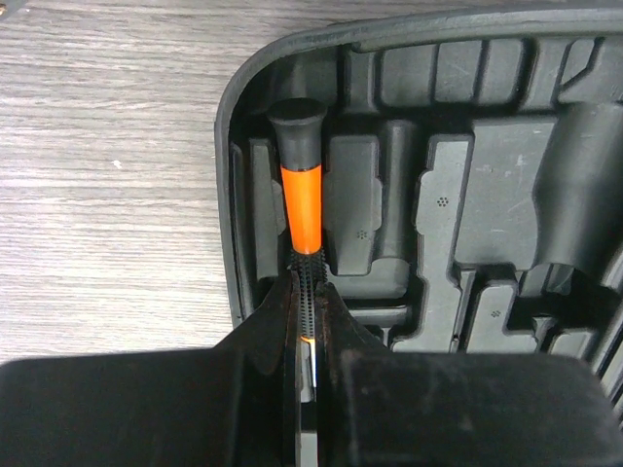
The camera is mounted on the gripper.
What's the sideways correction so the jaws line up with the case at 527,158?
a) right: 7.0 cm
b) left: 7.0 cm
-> a
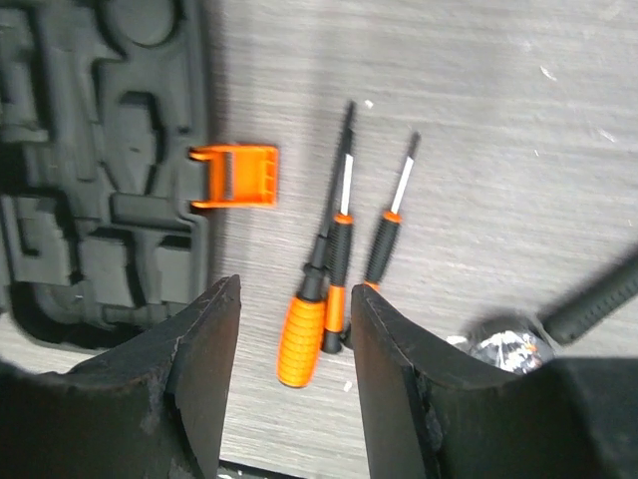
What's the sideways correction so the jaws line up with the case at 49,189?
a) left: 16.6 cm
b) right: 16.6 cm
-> a
